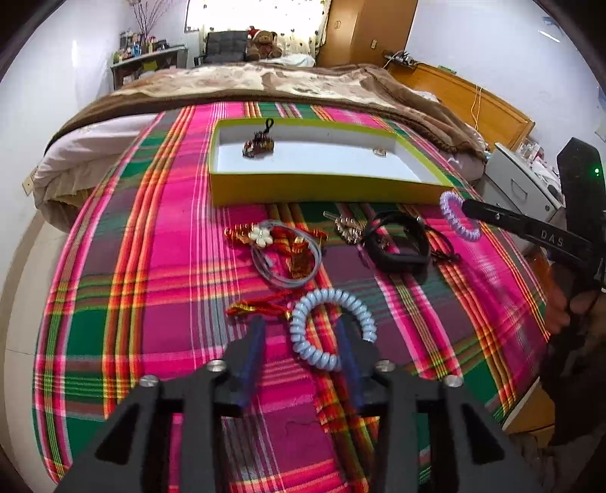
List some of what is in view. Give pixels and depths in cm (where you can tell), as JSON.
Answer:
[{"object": "plaid cloth", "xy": [152, 266], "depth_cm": 14.4}, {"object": "yellow-green tray", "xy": [326, 188], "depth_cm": 20.0}, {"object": "pale blue coil bracelet", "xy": [331, 328]}, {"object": "white flower", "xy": [260, 236], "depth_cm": 15.4}, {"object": "brown blanket", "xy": [288, 83], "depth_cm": 88.3}, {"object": "black band", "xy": [400, 247]}]

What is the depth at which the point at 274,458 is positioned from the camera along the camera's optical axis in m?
0.087

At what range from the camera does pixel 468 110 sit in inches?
37.64

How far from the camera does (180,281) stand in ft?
0.468

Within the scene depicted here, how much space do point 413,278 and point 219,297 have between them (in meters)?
0.149

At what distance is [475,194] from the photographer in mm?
324

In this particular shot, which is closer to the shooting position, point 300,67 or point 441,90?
point 441,90

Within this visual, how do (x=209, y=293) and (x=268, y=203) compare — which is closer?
(x=209, y=293)

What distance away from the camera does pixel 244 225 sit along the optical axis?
0.175 meters

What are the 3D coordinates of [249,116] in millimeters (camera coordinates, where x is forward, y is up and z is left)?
(344, 251, 86)

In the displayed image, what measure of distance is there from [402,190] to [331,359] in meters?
0.187

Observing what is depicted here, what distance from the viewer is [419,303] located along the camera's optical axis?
0.162m

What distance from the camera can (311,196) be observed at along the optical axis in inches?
8.07

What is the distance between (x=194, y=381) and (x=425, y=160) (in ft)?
1.154

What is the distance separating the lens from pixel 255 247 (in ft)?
0.512

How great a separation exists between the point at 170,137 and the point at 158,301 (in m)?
0.270

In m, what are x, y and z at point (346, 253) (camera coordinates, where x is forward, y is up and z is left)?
(0.181, 0.006, -0.037)
